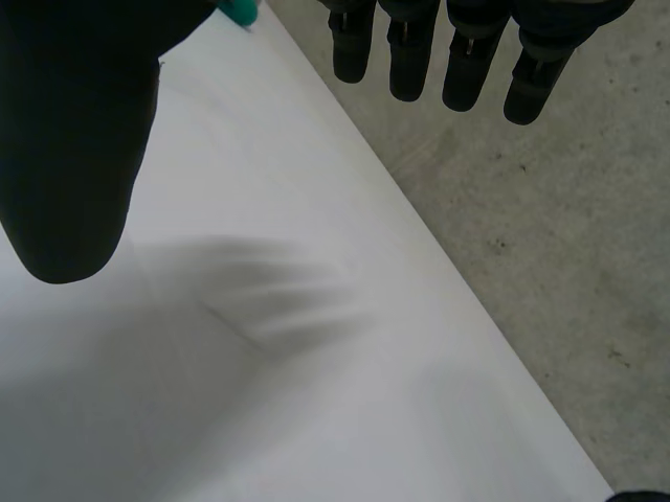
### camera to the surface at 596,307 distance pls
55.4 centimeters

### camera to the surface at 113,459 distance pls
13.2 centimeters

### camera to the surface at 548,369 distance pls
58.2 centimeters

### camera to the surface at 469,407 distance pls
35.3 centimeters

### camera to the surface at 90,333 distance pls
15.3 centimeters

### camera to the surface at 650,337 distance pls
52.2 centimeters

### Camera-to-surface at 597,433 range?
54.9 centimeters

